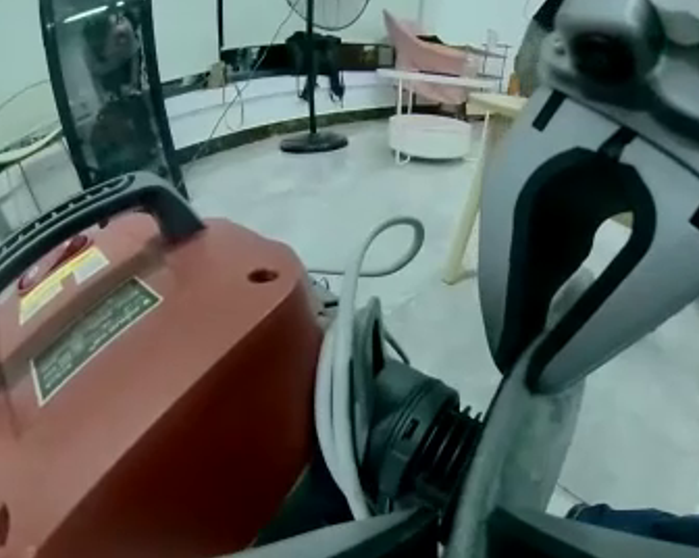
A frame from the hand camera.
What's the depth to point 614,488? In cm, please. Close to 33.4 cm.
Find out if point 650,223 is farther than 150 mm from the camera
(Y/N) N
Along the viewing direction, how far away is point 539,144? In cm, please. 10.3 cm, roughly.
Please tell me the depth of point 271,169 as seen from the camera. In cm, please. 171.3 cm.
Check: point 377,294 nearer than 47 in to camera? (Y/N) Y
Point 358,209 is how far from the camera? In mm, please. Somewhere near 1248 mm.
